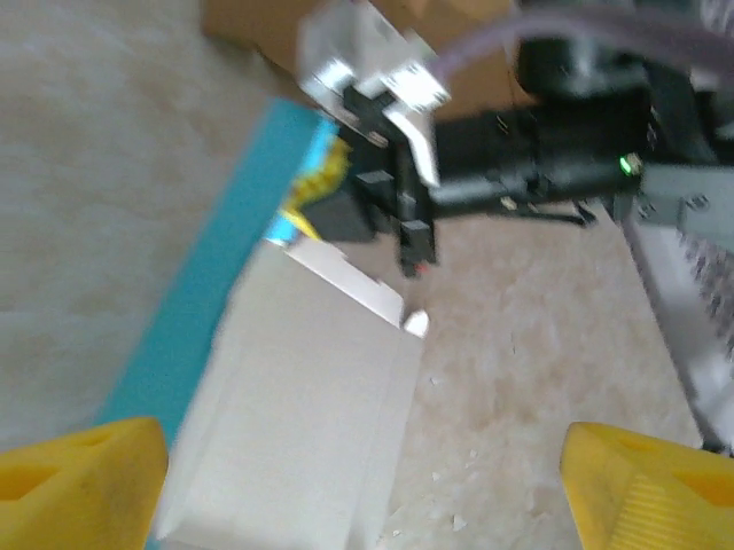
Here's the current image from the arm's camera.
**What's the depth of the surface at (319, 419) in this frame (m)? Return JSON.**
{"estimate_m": 0.331}

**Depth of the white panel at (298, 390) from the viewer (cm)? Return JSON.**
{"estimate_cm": 33.0}

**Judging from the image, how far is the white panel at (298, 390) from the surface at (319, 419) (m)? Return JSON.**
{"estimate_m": 0.027}

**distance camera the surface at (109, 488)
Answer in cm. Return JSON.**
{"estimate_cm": 7.5}

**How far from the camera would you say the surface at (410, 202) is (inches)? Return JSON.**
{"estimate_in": 8.5}

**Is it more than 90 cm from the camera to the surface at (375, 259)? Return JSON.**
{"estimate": false}

